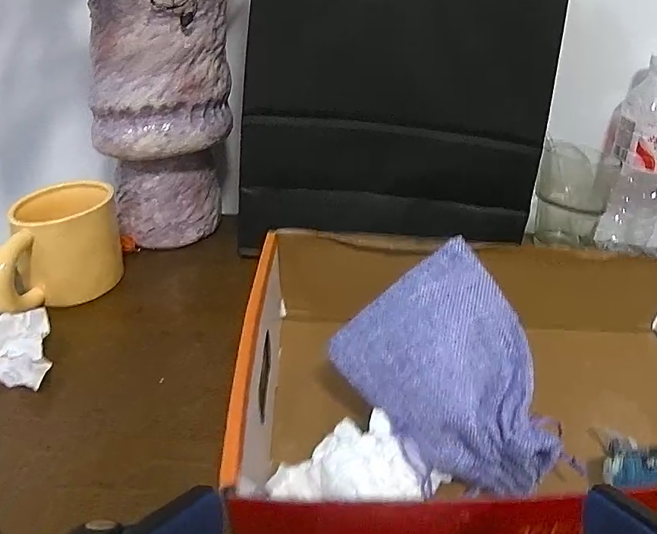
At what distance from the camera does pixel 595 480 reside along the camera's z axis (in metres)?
0.285

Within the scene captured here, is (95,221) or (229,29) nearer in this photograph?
(95,221)

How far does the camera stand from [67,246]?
414 mm

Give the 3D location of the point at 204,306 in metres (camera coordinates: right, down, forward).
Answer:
(-0.098, 0.029, 0.441)

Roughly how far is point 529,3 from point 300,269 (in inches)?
10.89

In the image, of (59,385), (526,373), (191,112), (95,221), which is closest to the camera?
(526,373)

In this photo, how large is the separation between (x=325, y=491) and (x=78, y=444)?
0.159 metres

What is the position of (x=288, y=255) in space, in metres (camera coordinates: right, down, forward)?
(-0.028, -0.009, 0.398)

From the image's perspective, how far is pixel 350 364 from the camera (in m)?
0.305

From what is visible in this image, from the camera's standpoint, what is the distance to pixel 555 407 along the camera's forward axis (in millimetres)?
343

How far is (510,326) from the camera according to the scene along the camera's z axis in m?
0.280

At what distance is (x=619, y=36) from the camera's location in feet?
1.655

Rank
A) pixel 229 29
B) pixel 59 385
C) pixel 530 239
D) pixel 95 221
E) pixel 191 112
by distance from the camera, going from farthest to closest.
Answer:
pixel 530 239
pixel 229 29
pixel 191 112
pixel 95 221
pixel 59 385

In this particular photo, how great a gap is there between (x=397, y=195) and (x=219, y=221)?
18.8 cm

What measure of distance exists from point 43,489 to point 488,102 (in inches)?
16.60

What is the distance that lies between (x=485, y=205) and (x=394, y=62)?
14.7cm

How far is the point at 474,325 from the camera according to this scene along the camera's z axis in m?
0.282

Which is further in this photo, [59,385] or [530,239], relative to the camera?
[530,239]

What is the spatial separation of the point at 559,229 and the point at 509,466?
1.215 feet

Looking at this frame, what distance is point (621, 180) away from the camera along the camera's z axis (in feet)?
1.737

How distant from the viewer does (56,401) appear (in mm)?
337

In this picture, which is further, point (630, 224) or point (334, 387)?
point (630, 224)

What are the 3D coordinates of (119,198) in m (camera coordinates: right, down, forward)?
(-0.202, -0.070, 0.520)
